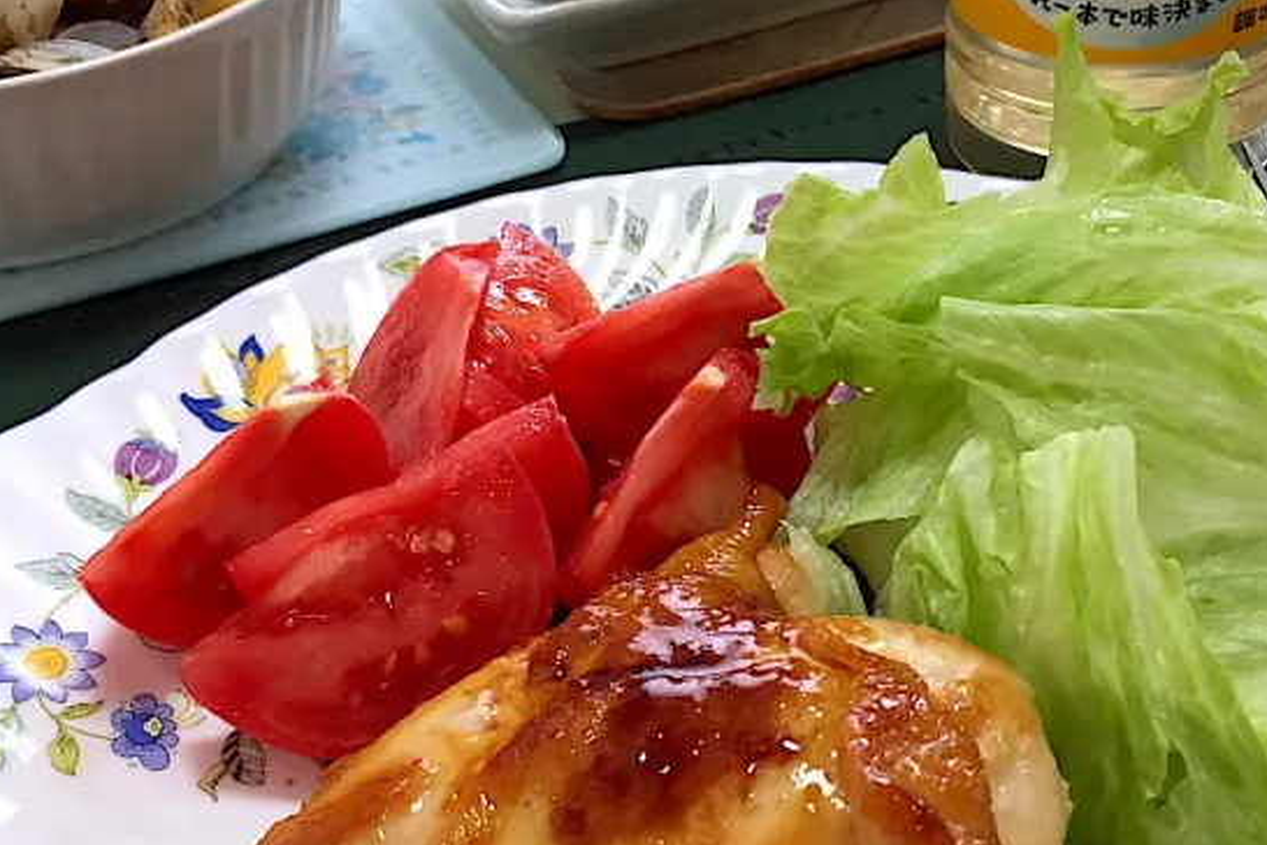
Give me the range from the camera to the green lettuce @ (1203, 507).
16.4 in from the camera.
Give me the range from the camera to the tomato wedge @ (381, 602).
16.6 in from the camera.
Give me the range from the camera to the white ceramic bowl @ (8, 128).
20.3 in from the camera.
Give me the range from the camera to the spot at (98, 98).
20.4 in from the camera.
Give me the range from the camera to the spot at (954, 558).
16.1 in from the camera.
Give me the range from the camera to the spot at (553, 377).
18.0 in from the camera.
